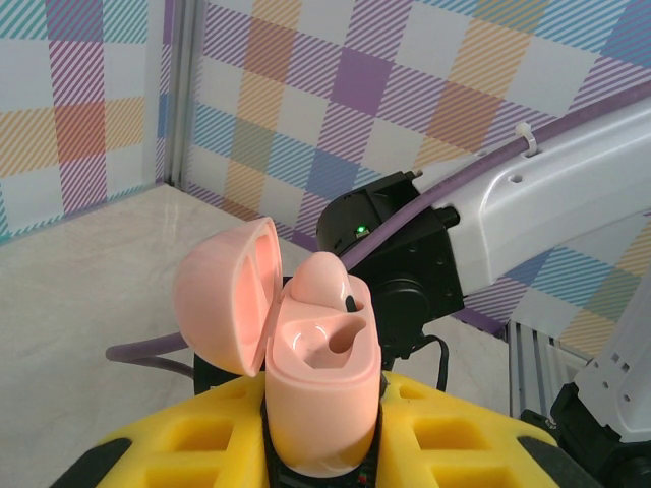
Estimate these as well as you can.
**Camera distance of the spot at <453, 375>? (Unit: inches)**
22.0 inches

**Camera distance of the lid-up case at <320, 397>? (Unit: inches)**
2.5 inches

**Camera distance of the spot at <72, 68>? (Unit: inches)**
22.6 inches

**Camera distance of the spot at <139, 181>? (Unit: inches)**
31.3 inches

